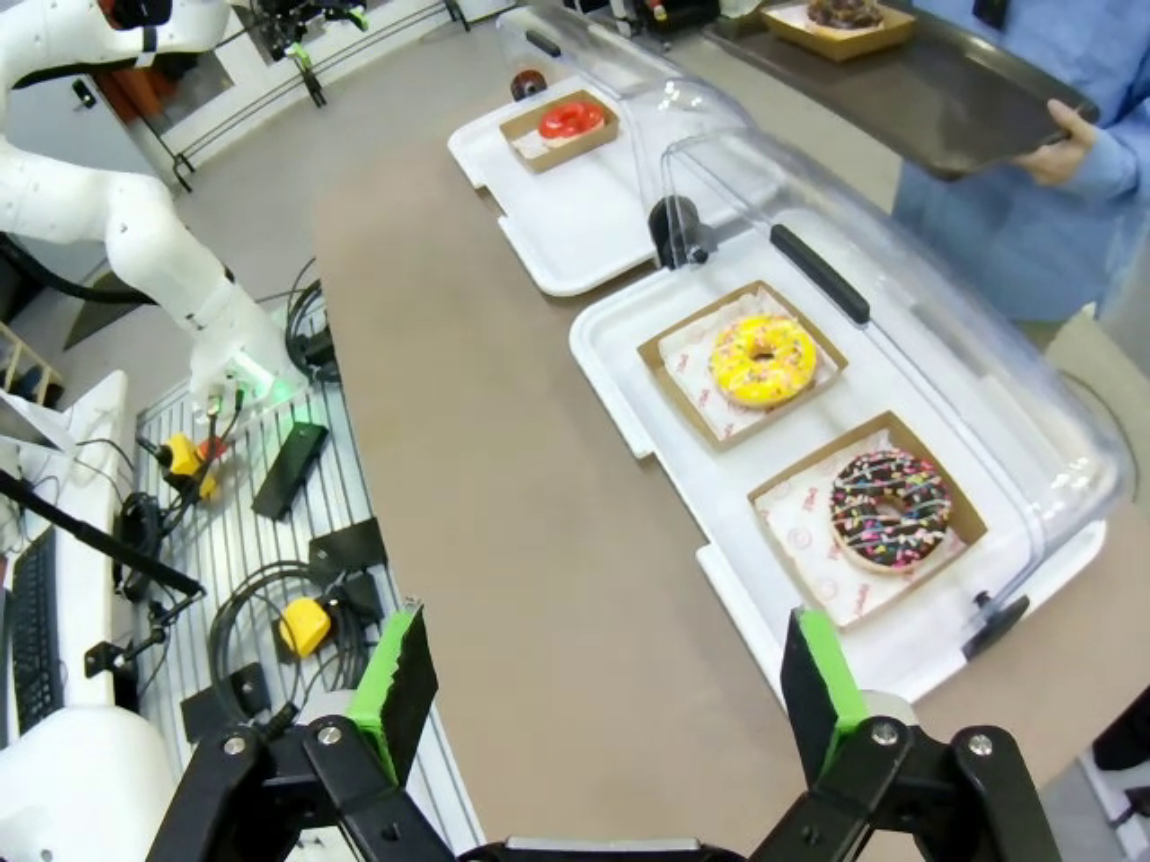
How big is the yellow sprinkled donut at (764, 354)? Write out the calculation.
Physical size ≈ 9.2 cm
Edges: (710, 361), (814, 361)
Size in the image = 814 - 710 = 104 px
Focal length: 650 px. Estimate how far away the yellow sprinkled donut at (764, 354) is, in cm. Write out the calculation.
Depth = focal length * physical size / size in the image = 650 * 9.2 / 104 = 57.5 cm
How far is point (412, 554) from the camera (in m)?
0.578
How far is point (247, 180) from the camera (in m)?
3.127
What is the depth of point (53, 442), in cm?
81.2
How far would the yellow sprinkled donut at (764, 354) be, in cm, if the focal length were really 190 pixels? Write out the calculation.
Depth = focal length * physical size / size in the image = 190 * 9.2 / 104 = 16.8 cm
